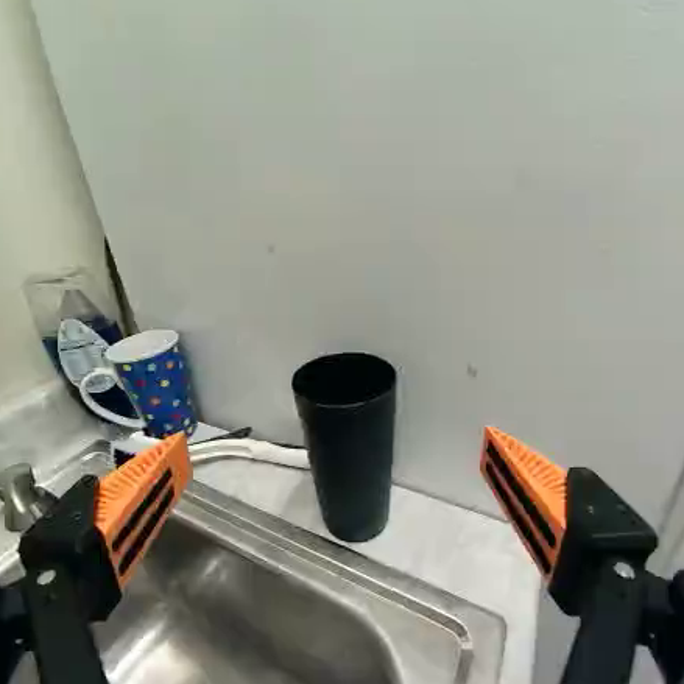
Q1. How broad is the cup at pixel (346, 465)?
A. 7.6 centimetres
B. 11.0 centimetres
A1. A.

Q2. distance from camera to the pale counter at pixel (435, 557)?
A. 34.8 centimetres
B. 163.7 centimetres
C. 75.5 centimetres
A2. A.

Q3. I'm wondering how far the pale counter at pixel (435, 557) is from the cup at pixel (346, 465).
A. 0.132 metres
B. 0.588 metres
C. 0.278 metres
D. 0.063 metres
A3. A.

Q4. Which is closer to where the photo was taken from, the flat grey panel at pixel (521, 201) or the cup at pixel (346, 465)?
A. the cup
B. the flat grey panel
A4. B.

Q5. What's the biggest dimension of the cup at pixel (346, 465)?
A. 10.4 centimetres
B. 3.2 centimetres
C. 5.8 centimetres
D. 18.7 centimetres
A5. D.

